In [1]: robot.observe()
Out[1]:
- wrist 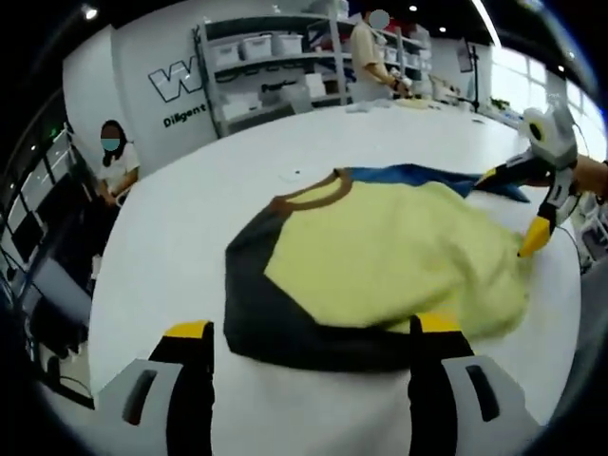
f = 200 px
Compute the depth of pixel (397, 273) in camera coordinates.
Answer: 178 millimeters
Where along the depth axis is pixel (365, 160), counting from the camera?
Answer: 392 millimeters
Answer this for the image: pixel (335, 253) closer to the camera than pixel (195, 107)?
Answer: Yes
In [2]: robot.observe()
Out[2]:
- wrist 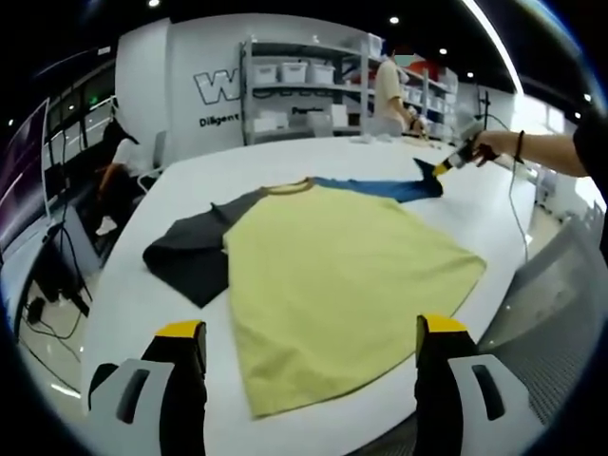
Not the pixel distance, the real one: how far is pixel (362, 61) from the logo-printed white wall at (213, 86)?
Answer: 1972 millimeters
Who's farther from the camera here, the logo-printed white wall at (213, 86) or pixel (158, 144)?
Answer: The logo-printed white wall at (213, 86)
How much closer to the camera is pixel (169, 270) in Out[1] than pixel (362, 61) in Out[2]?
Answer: 1700 millimeters
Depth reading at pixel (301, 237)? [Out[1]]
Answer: 242 millimeters
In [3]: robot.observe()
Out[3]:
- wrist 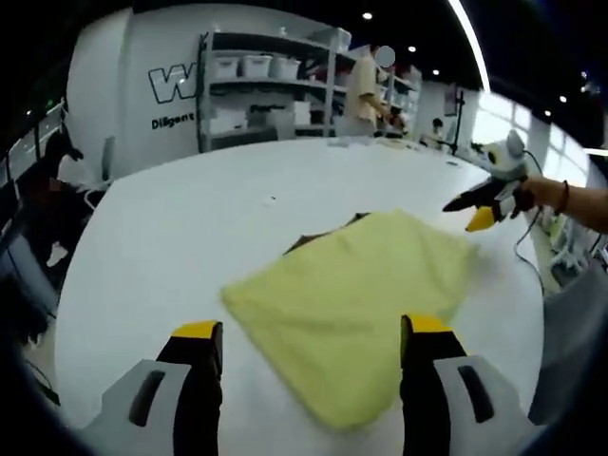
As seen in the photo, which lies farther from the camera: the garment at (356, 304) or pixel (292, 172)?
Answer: Pixel (292, 172)
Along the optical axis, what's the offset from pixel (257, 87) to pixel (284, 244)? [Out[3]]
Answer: -1858 millimeters
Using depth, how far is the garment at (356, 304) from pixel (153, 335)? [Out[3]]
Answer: 225 millimeters
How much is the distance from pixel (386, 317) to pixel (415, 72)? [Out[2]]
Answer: 4018 millimeters
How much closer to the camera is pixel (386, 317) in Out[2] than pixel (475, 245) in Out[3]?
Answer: 118 millimeters
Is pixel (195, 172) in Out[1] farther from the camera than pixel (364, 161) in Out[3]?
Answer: No
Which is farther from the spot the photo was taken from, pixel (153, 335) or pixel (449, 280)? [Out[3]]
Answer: Pixel (449, 280)
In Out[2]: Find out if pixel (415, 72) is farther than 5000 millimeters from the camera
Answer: No
